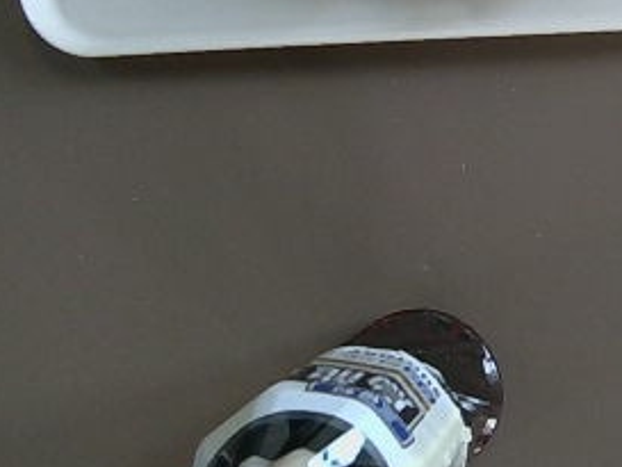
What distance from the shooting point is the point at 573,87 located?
0.406 metres

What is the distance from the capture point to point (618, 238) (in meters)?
0.403

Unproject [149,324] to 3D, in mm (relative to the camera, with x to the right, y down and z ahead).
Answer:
(-67, 38, 461)

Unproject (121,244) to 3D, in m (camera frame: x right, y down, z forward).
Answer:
(-0.079, 0.004, 0.464)

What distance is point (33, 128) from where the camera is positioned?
47.4cm

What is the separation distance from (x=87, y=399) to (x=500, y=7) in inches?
9.42

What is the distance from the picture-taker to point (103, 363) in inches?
18.42

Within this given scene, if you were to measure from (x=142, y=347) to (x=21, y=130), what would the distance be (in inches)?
4.24

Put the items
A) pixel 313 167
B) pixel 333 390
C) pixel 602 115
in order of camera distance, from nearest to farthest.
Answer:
pixel 333 390, pixel 602 115, pixel 313 167

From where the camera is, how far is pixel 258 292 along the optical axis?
0.447 meters

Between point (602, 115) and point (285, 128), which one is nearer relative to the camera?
point (602, 115)

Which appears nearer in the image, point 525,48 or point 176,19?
point 525,48

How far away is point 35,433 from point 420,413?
0.795 ft

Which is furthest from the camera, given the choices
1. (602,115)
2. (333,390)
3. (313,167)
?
(313,167)

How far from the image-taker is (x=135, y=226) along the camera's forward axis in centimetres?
46.2

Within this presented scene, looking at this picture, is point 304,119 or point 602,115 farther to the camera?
point 304,119

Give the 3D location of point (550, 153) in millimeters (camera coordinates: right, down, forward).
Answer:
(94, -31, 409)

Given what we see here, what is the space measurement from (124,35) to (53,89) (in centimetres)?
4.0

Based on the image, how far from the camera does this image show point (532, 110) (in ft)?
1.348

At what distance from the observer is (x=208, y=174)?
0.452 meters

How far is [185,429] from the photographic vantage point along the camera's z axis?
1.503 ft

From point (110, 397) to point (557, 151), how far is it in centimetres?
21.5

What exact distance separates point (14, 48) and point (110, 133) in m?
0.058
